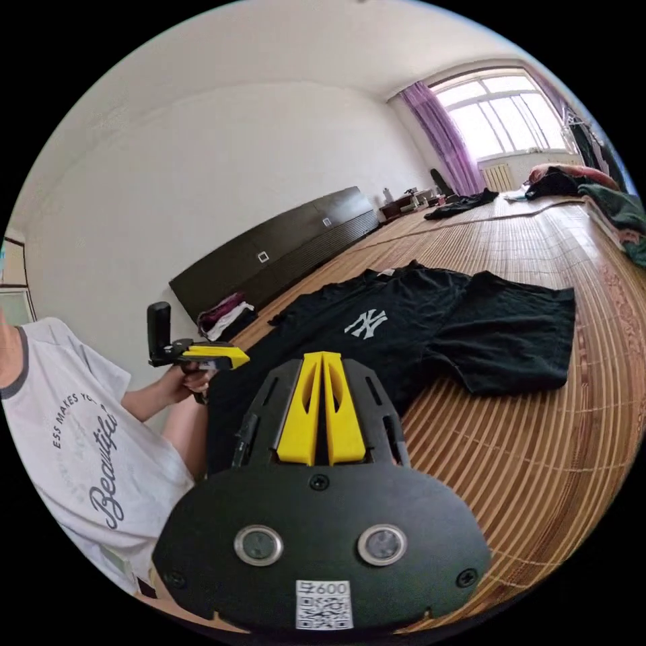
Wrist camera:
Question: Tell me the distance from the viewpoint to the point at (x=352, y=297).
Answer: Approx. 57.5cm

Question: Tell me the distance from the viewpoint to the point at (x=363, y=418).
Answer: Approx. 7.0cm

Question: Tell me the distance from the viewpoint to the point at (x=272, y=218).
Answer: Approx. 159.8cm

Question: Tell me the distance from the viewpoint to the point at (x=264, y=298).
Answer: Approx. 162.2cm

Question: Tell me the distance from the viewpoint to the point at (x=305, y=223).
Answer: Approx. 174.7cm

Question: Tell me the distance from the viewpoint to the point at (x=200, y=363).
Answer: Approx. 27.5cm

